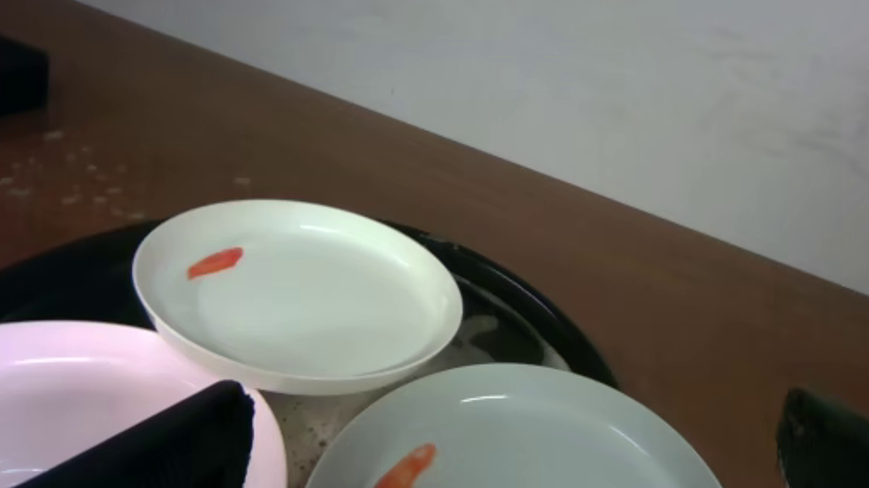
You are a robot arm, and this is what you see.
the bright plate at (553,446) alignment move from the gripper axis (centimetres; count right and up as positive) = (2.2, -17.7)
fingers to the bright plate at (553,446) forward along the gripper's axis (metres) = 0.153
